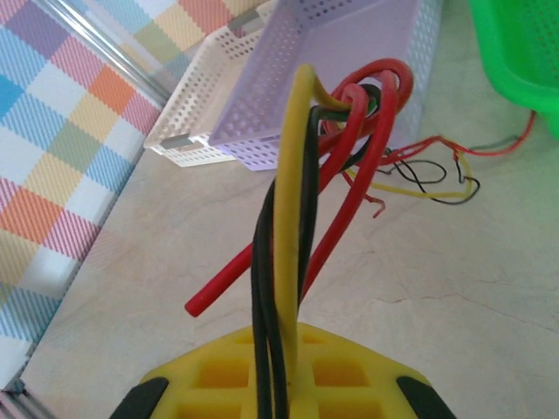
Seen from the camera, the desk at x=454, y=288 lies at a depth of 26.7 centimeters.
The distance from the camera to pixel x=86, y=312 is 59.5 centimeters.
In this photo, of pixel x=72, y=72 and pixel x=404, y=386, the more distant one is pixel x=72, y=72.
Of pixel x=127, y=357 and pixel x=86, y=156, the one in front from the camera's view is pixel x=127, y=357.
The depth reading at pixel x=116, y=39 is 79.4 centimeters.
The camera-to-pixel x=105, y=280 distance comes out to 61.3 centimeters.
